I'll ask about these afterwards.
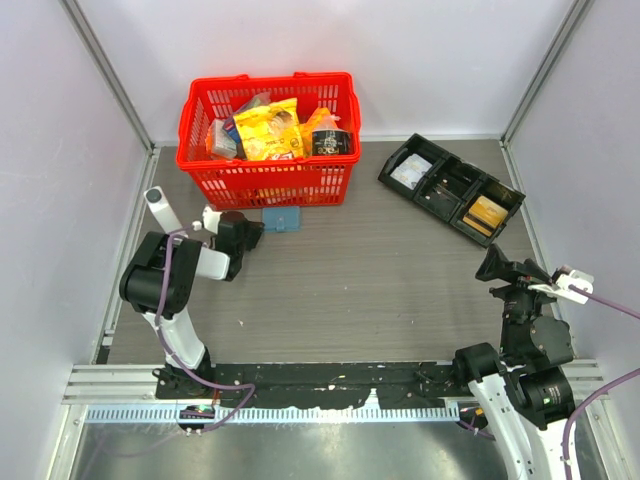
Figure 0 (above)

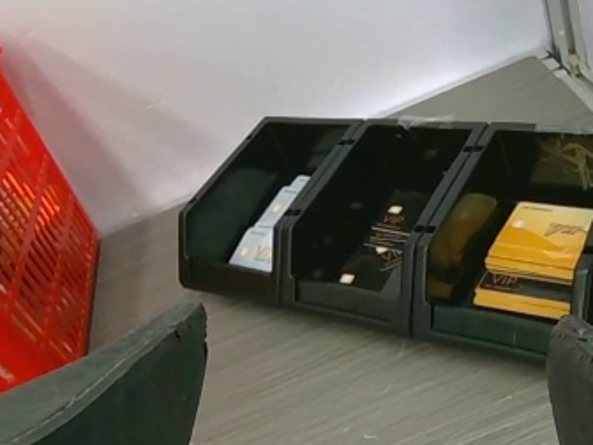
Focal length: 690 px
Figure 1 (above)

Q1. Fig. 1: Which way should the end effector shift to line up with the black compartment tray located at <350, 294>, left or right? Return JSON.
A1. {"answer": "left"}

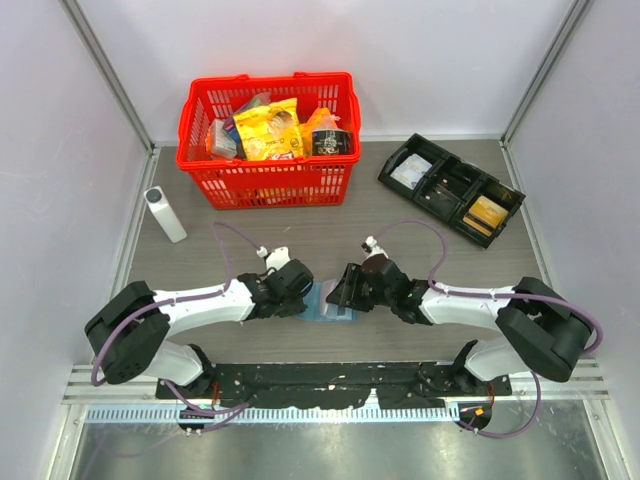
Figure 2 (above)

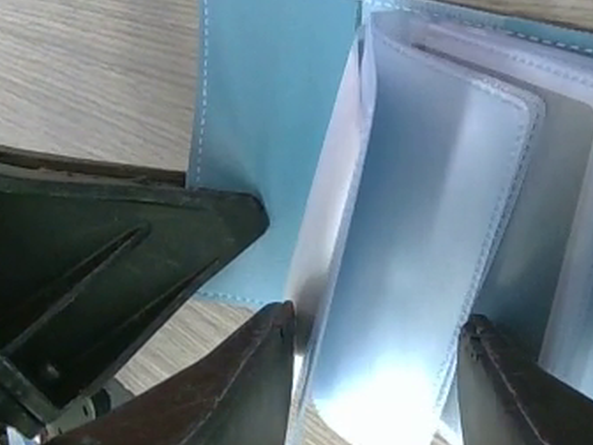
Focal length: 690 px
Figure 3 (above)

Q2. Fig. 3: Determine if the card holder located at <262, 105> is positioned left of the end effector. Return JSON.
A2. {"answer": true}

